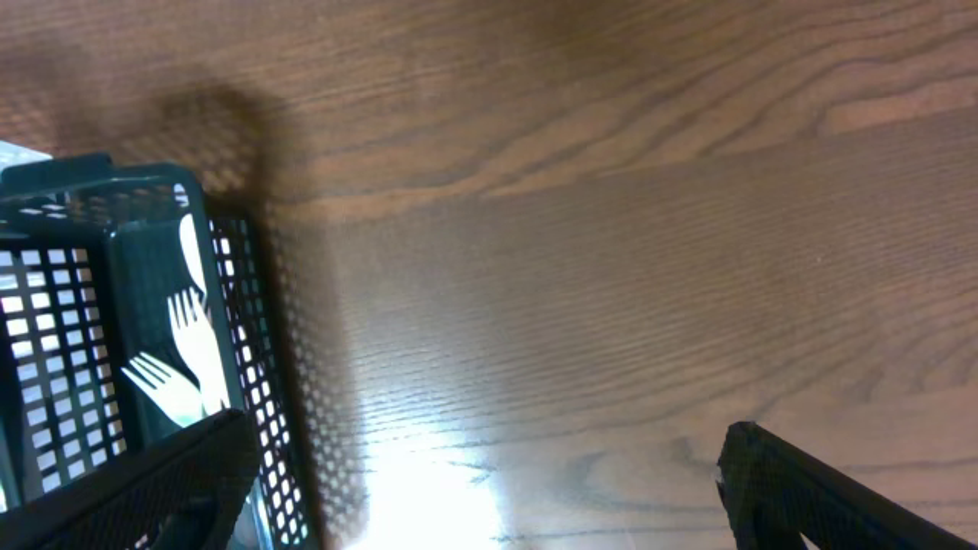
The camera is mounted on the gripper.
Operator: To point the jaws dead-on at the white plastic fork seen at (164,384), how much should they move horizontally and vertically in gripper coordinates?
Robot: left: 20.7 cm, then down: 12.5 cm
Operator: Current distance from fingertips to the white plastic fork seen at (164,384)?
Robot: 30.4 cm
